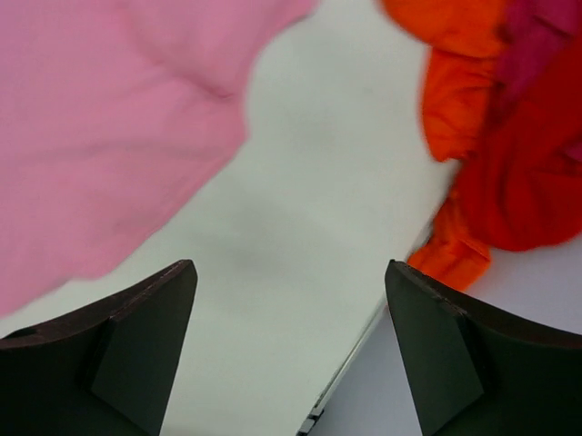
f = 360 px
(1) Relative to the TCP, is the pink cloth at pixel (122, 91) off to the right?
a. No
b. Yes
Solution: a. No
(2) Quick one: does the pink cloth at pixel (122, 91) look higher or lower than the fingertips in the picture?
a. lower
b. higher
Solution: b. higher
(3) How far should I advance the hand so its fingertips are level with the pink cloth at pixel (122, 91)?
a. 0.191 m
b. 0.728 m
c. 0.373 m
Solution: a. 0.191 m
